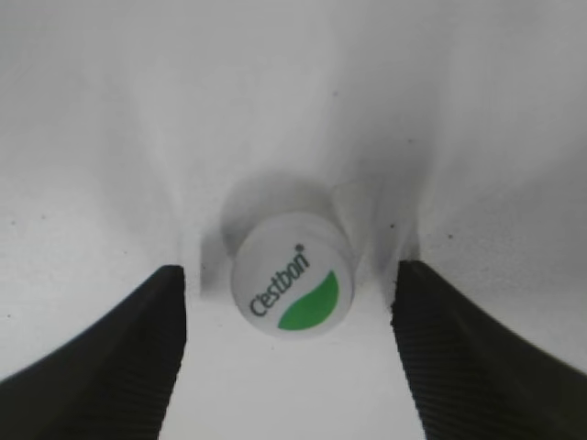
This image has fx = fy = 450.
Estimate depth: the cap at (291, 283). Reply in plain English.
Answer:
The cap at (291, 283) sits 10.8 centimeters from the camera.
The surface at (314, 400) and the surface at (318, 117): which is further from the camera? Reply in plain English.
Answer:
Of the surface at (314, 400) and the surface at (318, 117), the more distant from the viewpoint is the surface at (314, 400).
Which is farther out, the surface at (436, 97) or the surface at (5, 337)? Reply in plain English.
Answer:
Of the pair the surface at (436, 97) and the surface at (5, 337), the one farther out is the surface at (5, 337).
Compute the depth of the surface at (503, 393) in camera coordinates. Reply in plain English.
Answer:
The distance between the lens and the surface at (503, 393) is 6.5 centimeters.
